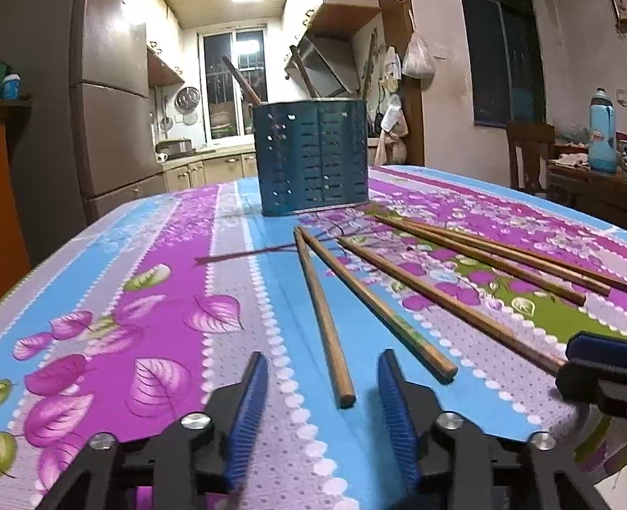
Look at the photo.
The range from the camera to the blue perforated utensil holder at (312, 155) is 38.3 cm.
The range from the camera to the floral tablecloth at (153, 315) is 19.6 cm.
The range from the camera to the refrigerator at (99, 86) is 74.6 cm.
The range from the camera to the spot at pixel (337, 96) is 253.0 cm.
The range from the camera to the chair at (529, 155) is 168.9 cm.
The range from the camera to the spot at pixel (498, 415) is 10.1 cm.
